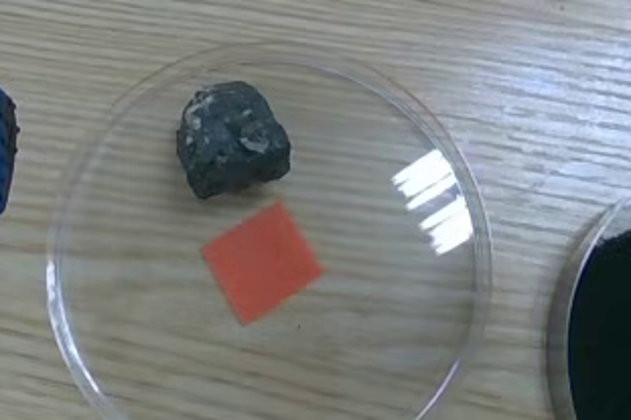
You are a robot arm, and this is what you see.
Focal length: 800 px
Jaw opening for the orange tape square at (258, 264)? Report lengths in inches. 0.8 inches
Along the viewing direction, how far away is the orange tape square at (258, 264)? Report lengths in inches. 6.7 inches
